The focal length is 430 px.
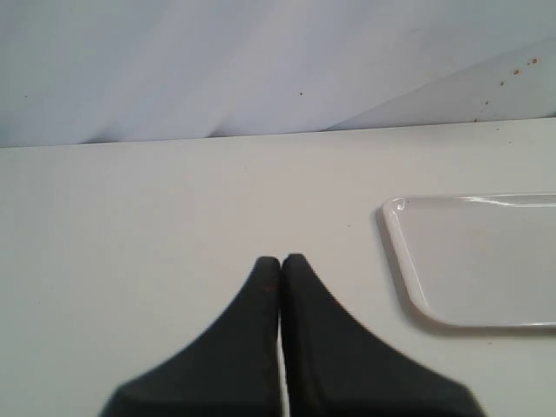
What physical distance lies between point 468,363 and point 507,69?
1.613 feet

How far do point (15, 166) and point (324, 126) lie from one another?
483 mm

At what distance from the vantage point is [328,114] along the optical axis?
2.226 ft

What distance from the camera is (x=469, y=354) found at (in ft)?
1.067

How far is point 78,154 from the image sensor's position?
0.686 meters

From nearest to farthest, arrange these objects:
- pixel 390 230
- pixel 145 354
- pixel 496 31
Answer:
pixel 145 354
pixel 390 230
pixel 496 31

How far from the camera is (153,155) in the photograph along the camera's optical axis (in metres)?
0.661

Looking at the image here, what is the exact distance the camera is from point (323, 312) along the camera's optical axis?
8.6 centimetres

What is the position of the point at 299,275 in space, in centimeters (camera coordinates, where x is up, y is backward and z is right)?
(-2.2, -10.7, 0.6)

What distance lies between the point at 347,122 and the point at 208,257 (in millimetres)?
357

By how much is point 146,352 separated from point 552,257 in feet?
1.238

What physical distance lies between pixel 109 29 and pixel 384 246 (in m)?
0.470

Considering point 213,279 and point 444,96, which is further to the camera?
point 444,96

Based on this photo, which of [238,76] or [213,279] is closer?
[213,279]

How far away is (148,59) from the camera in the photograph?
0.624 meters

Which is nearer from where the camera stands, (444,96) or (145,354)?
(145,354)

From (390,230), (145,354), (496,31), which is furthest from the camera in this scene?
(496,31)

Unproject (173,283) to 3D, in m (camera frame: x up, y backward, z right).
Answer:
(-0.090, -0.409, -0.098)

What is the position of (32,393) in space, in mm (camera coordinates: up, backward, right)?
(-152, -321, -181)

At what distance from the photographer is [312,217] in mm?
489

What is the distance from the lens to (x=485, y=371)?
31.3cm

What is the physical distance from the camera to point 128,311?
1.255 feet

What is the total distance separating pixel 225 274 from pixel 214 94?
336 millimetres
